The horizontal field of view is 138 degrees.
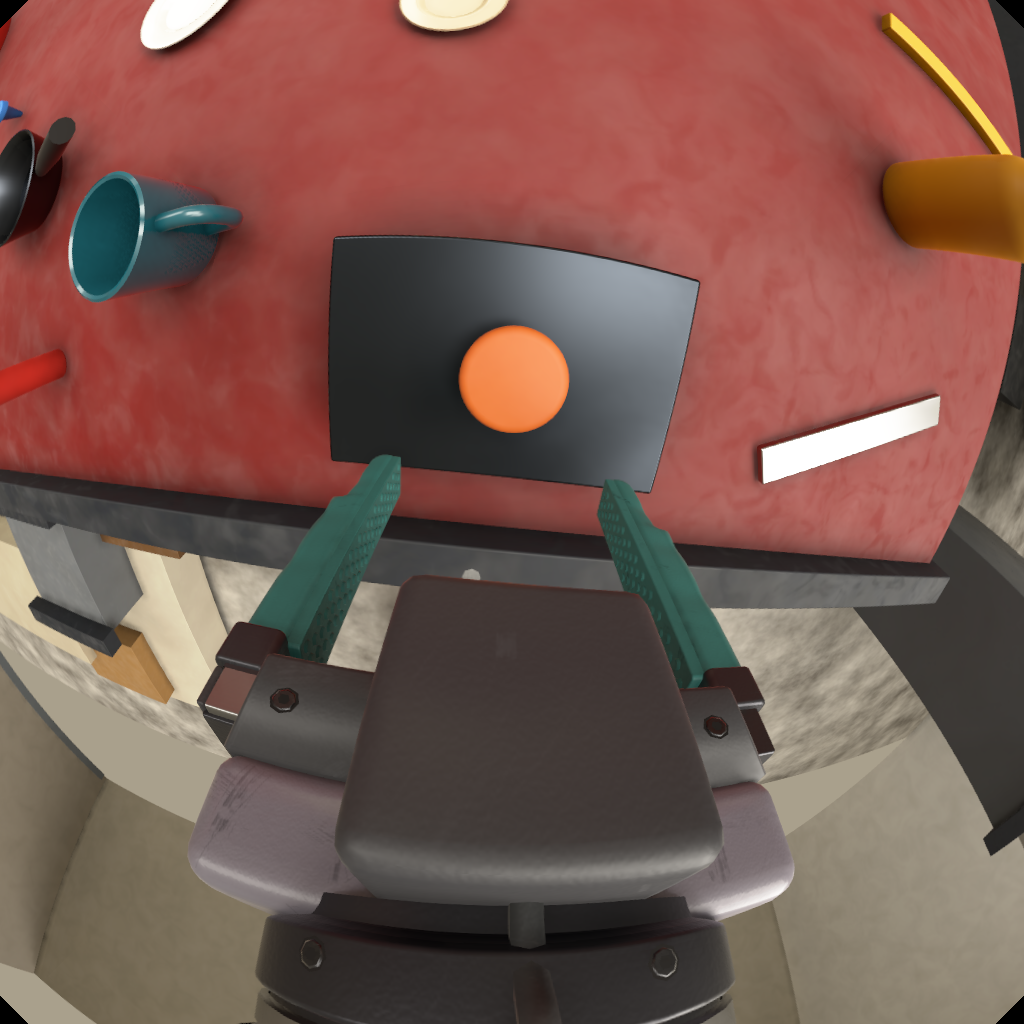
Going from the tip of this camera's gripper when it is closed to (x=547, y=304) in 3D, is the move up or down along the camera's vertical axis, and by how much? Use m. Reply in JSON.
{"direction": "up", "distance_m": 0.086}

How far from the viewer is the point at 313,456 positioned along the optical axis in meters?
0.27

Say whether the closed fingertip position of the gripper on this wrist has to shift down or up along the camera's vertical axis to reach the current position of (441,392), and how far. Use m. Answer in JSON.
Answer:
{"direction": "up", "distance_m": 0.048}

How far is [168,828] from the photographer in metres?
3.50

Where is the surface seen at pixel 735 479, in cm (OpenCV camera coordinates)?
(16.4, -2.4, 28.1)

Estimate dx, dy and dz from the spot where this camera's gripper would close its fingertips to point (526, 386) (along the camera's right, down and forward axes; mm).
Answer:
(10, -39, -7)

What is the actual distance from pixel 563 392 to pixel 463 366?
0.04 m

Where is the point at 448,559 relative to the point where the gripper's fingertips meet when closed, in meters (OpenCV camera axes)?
(-0.037, 0.041, 0.106)

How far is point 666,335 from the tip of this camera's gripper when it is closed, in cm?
11.2

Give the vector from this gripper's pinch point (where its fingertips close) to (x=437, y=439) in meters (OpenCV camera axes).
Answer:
(-0.034, -0.027, 0.045)

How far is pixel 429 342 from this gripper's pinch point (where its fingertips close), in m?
0.08

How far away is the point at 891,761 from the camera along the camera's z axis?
2.80 metres

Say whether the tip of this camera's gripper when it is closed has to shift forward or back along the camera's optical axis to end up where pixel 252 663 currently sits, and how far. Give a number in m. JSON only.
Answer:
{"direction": "back", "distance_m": 0.104}

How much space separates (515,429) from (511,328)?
41 mm

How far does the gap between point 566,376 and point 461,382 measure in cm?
4.1

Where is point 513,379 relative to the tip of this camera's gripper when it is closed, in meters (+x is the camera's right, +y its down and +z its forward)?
(0.005, -0.041, -0.009)

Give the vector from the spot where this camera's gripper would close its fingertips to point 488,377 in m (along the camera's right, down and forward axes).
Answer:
(-0.005, -0.042, -0.009)

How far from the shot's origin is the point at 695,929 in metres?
0.03

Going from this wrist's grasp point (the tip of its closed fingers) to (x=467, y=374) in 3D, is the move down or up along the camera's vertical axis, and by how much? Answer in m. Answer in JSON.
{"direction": "up", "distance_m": 0.043}

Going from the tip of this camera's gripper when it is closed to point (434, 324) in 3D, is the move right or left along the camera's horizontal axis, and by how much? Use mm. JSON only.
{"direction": "left", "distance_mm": 32}
